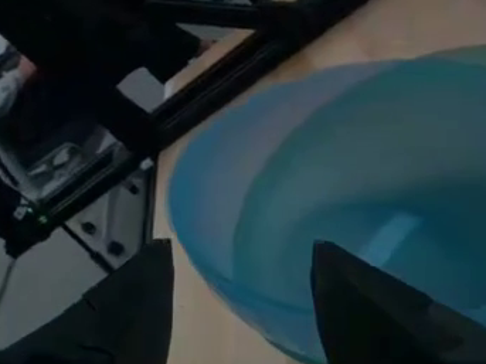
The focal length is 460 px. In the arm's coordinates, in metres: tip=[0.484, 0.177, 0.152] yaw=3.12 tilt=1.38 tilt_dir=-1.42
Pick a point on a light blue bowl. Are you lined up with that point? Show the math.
Light blue bowl: at (473, 223)
Where the gripper would land if it went straight down: below the image
Gap right in the image ≈ 0.050 m
Gap up in the image ≈ 0.079 m
Image right, in the arm's axes = (cos(yaw), sin(yaw)) = (cos(3.12), sin(3.12)) = (-1.000, 0.022)
Image up, in the arm's axes = (-sin(yaw), cos(yaw)) = (-0.022, -1.000)
Move = gap right · image right + gap up · image up = 0.050 · (-1.000, 0.022) + 0.079 · (-0.022, -1.000) = (-0.052, -0.078) m
Target = tip + move = (0.484, 0.177) + (-0.052, -0.078) = (0.432, 0.099) m
Distance to move = √((-0.052)² + (-0.078)²) = 0.094 m
Lined up (within 0.02 m)? 0.094 ≥ 0.02, so no
